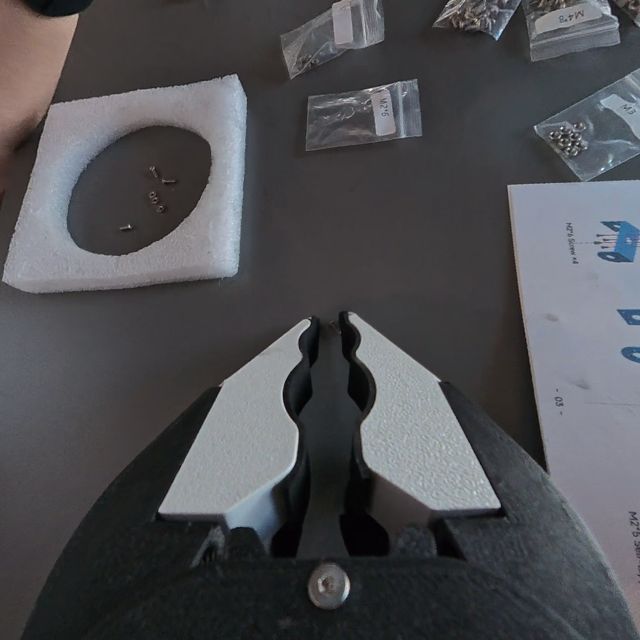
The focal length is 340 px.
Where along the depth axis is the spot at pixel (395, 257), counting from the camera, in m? That's 0.162 m.
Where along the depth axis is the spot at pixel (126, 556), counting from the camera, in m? That's 0.056 m.
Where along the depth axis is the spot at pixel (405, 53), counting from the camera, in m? That's 0.208 m.
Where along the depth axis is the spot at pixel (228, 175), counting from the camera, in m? That's 0.180 m.
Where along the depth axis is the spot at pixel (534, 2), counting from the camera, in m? That's 0.202 m.
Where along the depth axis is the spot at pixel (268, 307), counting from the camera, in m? That's 0.164 m.
